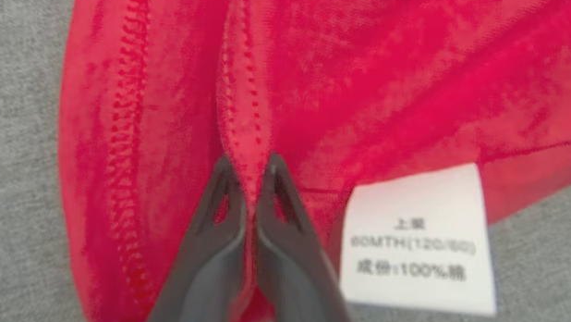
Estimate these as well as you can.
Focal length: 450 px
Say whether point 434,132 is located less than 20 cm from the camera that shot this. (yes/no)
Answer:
yes
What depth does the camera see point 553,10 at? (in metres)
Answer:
0.137 m
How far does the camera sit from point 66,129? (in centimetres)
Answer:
10.4 cm
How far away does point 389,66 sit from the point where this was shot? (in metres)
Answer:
0.124 m
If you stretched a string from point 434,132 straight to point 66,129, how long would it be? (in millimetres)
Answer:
95 mm
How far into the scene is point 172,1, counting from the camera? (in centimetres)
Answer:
11.5 cm
